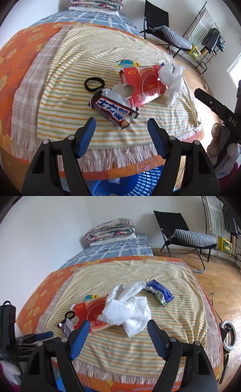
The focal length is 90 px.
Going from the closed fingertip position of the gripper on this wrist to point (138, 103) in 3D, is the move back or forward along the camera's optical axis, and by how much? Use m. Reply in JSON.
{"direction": "forward", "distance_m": 0.047}

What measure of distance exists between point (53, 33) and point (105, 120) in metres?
0.422

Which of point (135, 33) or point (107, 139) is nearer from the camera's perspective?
point (107, 139)

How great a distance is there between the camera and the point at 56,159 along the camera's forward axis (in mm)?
53

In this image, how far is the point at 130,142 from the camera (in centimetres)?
15.5

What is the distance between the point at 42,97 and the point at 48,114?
3.5cm

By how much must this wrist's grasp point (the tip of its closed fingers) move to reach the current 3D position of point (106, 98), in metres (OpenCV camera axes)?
(-0.023, -0.030, 0.023)

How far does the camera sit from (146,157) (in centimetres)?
15.2

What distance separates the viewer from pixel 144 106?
205 mm

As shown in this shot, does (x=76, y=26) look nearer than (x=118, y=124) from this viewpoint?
No

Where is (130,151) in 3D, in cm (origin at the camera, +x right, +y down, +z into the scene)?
(1.7, 10.5, 14.9)

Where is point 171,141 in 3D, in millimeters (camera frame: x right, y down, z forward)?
(45, 41, 66)

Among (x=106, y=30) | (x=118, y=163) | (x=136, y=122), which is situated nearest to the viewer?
(x=118, y=163)

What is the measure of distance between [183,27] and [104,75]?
7.284ft

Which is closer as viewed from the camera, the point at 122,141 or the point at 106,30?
the point at 122,141

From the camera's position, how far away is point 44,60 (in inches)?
6.73

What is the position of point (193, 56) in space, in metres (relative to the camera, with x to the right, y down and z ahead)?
(1.660, -0.880, 1.486)

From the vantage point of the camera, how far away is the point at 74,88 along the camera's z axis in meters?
0.166

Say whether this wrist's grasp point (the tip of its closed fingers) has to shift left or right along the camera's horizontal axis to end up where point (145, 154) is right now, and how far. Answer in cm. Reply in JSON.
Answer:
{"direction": "right", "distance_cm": 5.0}

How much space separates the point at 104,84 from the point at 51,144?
14.9 cm

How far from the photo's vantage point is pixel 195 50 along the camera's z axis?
1.360 meters

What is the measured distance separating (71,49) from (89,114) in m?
0.193

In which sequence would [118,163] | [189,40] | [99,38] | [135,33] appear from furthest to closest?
[189,40] > [135,33] > [99,38] > [118,163]

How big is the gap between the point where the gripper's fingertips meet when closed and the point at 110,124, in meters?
0.036

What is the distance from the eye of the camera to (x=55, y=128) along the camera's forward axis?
0.117 meters

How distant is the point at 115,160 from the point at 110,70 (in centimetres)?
20.0

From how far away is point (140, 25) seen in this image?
4.522 feet
